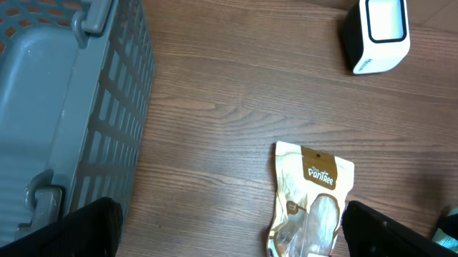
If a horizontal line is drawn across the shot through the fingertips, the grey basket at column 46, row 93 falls above it.
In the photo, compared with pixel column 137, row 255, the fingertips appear higher.
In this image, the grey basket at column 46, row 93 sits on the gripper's left.
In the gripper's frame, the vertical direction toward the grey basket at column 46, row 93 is down.
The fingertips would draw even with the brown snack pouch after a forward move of 0.231 m.
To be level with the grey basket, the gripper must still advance 0.295 m.
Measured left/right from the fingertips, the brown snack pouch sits 0.137 m to the right.
